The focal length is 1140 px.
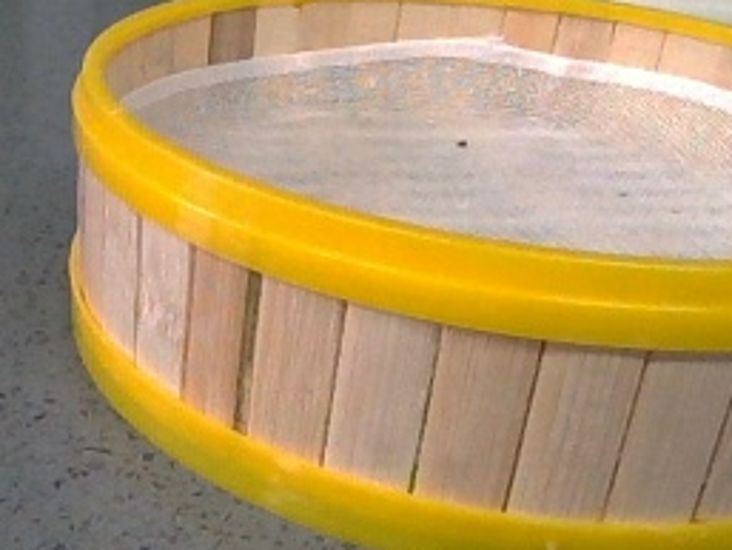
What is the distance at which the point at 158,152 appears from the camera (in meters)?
0.223

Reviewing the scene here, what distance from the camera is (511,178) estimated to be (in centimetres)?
34.5

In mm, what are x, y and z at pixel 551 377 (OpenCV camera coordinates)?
(31, 18, 204)

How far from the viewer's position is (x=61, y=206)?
1.190 ft

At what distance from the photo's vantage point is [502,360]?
0.203 meters

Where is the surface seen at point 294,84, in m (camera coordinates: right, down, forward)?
(-0.024, -0.060, 0.372)

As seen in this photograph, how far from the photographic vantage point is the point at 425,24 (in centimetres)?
39.3

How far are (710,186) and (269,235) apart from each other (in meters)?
0.190

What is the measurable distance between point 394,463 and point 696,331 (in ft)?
0.186

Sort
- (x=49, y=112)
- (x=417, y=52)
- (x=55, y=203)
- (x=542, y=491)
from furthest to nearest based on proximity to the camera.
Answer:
(x=49, y=112)
(x=417, y=52)
(x=55, y=203)
(x=542, y=491)

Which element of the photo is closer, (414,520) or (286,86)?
(414,520)

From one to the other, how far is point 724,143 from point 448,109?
8.4 cm

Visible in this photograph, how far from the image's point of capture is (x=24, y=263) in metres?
0.320

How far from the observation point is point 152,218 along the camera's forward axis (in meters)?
0.225

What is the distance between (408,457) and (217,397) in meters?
0.041

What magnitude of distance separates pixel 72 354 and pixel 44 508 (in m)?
0.063

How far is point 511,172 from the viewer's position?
34.7 cm

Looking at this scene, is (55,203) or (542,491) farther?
(55,203)

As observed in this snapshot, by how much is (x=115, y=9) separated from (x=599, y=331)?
501 millimetres

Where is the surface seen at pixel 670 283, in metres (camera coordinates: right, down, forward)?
(0.049, 0.002, 0.199)

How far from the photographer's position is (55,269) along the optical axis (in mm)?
321

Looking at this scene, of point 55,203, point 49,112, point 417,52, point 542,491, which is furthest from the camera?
point 49,112
